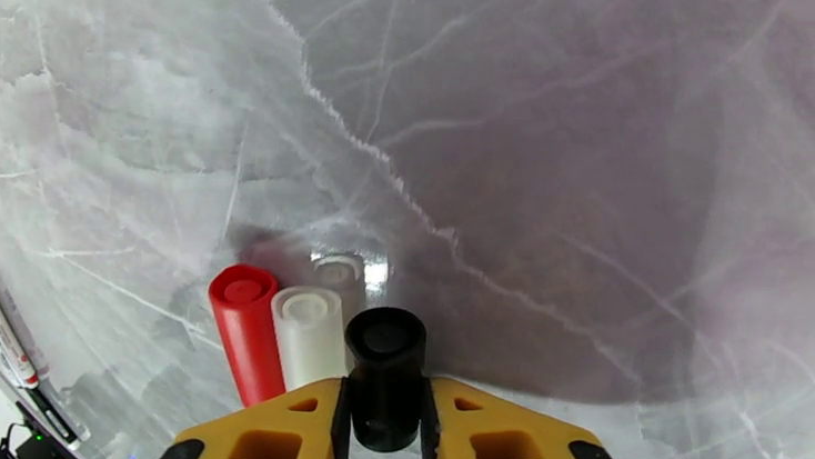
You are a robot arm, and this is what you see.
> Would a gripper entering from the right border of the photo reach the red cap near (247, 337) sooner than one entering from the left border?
No.
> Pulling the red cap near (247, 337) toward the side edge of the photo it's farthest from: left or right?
Right.
